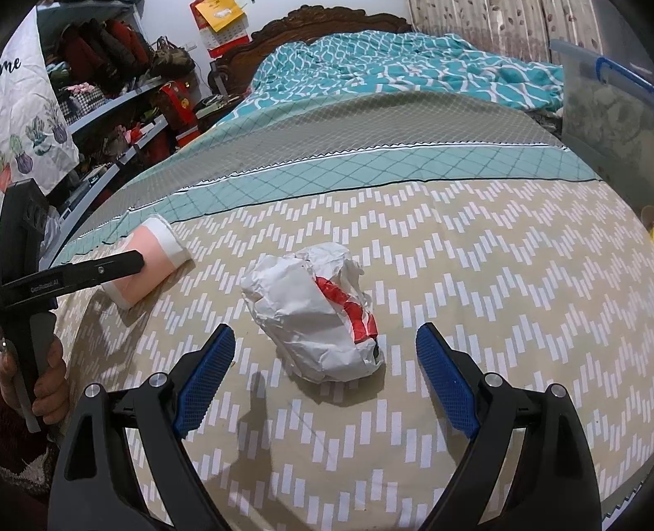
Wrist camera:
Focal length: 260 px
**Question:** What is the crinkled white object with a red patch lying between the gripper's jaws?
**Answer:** A crumpled plastic bag or wrapper

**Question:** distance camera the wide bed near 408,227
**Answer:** 18 cm.

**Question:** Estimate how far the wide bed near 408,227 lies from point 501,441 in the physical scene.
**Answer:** 15 cm.

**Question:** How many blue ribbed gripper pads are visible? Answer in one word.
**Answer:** Two

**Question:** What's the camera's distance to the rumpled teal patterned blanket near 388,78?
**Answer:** 52 cm.

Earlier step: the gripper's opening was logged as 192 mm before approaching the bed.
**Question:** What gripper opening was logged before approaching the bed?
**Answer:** The logged gripper opening was 192 mm.

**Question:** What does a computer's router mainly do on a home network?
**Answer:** Directs data between devices and the internet

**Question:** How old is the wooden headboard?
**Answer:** Can't tell from the photo

